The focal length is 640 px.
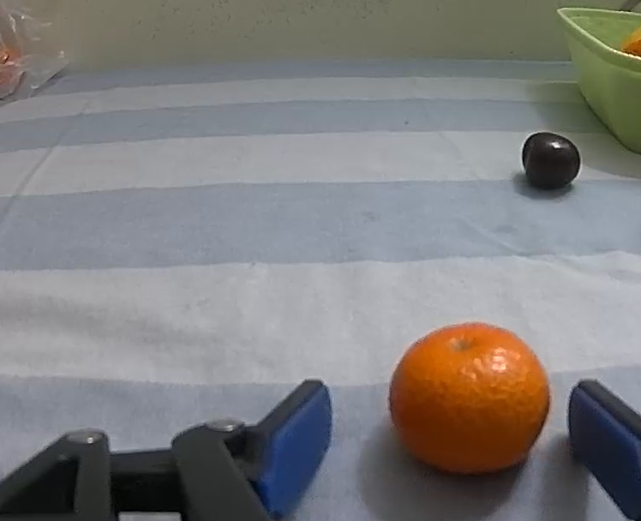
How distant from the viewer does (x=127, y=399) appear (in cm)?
17.6

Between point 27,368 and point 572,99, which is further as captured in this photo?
point 572,99

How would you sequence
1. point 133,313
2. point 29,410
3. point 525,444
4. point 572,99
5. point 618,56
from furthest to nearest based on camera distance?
1. point 572,99
2. point 618,56
3. point 133,313
4. point 29,410
5. point 525,444

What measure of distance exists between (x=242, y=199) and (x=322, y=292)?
3.06 inches

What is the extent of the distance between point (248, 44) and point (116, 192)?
246mm

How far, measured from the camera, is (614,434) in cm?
11.2

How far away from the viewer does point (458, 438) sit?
0.134 metres

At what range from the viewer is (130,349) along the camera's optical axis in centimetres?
19.4

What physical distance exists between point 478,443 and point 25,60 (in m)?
0.442

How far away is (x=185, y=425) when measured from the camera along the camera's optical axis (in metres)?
0.167

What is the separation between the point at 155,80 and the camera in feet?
1.451

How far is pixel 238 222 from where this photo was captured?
0.838 feet

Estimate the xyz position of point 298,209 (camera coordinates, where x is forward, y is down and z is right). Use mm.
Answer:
(260, -21, -9)

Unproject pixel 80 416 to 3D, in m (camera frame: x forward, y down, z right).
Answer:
(0.171, 0.044, -0.070)

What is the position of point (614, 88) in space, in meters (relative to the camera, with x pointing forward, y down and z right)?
(0.288, -0.087, 0.145)

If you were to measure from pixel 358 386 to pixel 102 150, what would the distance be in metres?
0.223

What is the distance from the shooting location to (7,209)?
279 mm

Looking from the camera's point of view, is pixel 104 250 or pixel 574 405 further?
pixel 104 250

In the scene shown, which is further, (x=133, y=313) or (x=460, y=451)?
(x=133, y=313)

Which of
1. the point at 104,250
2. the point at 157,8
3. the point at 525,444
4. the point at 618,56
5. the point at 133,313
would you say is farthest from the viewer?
the point at 157,8

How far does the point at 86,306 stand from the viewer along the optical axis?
0.700ft

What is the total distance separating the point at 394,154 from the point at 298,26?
227 mm

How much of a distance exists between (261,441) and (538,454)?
0.246 ft
